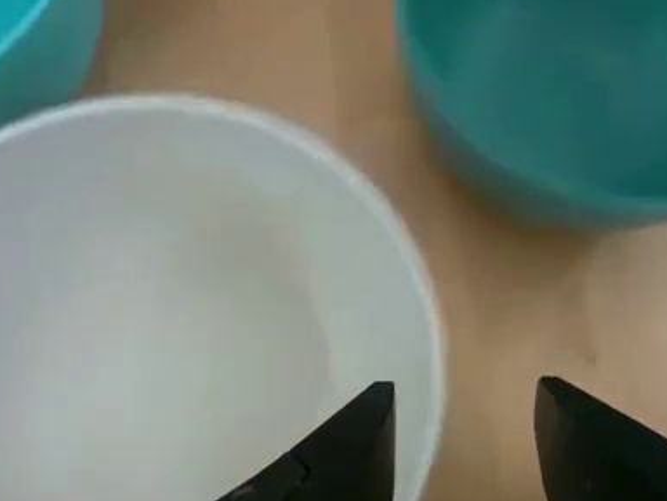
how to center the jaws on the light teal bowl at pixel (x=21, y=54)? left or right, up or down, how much Left by 12.7 cm / up by 7.1 cm.
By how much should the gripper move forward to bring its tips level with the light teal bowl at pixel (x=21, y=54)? 8.8 cm.
